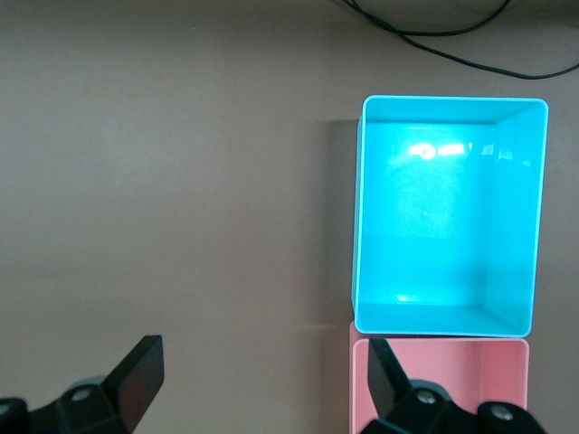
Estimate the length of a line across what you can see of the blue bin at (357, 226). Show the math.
True size ~ 32.3 cm
Edge pixels: (445, 336), (453, 96)
Size in pixels = sqrt((453 - 445)**2 + (336 - 96)**2) = 240 px
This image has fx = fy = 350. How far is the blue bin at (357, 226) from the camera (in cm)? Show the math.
Distance = focal length * true size / size in pixels = 350 * 32.3 / 240 = 47.1 cm
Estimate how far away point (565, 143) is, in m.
0.555
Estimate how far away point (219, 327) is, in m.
0.587
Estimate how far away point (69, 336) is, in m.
0.593
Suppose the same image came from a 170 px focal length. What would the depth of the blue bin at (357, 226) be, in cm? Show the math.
Distance = focal length * true size / size in pixels = 170 * 32.3 / 240 = 22.9 cm
